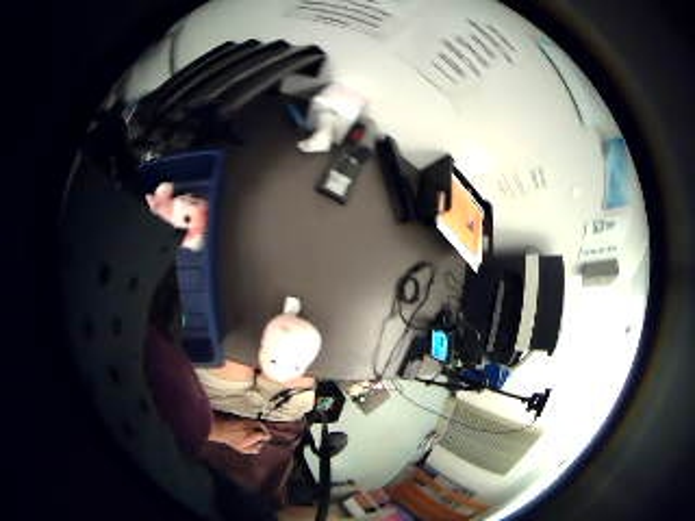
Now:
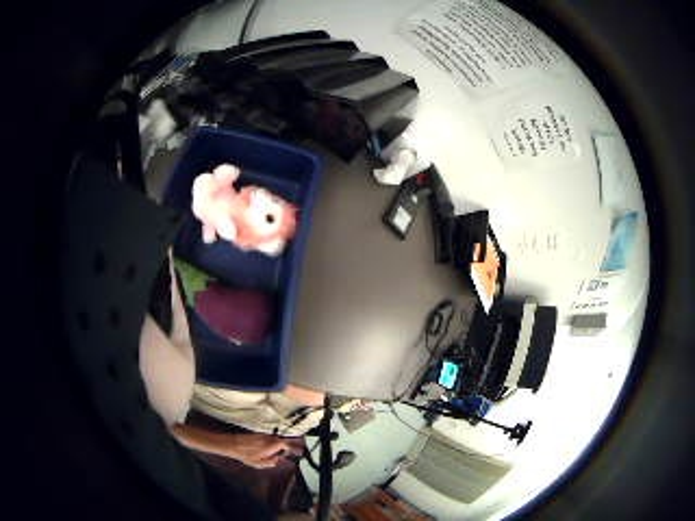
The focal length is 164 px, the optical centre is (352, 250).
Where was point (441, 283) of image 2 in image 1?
[412, 245]
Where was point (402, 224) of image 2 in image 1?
[338, 189]
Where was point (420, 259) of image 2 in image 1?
[374, 223]
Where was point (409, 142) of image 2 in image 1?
[325, 104]
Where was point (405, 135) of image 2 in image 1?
[318, 99]
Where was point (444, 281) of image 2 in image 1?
[415, 242]
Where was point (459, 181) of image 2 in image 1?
[408, 129]
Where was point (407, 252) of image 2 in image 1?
[356, 218]
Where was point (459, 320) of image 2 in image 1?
[443, 283]
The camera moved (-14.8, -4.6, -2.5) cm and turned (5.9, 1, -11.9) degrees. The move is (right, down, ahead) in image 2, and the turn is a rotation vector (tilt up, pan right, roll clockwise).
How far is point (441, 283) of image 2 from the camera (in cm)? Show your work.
In image 1: (412, 245)
Lens distortion: too large to triangulate
Depth by eye: about 54.1 cm
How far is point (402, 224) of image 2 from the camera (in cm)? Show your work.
In image 1: (338, 189)
Lens distortion: small
Without the rotation = (338, 189) rotated by (-5.9, -1, 11.9) degrees = (346, 206)
Shift in x = 346 - 402 = -56 px
Pixels from centre = 346 - 352 = -6 px
Depth = (focal length * move right - pixels from centre * move ahead) / shift = (164 * (-14.8) - (-6) * (-2.5)) / (-56) = (-2427.2 - 15) / (-56) = -2442.2 / (-56) = 43.6 cm
